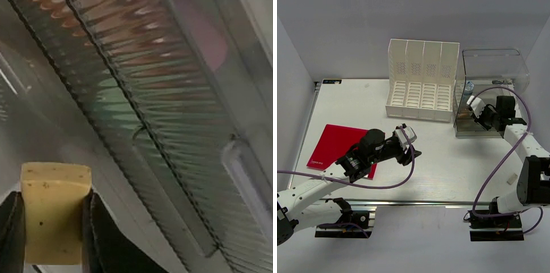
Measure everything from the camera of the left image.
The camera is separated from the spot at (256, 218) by 0.143 meters.
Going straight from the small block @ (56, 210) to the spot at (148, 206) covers 0.098 meters.
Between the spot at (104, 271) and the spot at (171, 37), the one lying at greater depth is the spot at (171, 37).
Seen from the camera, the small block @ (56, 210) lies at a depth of 0.140 meters.
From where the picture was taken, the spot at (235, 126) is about 0.137 meters away.
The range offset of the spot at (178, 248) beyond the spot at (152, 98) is 0.078 meters.
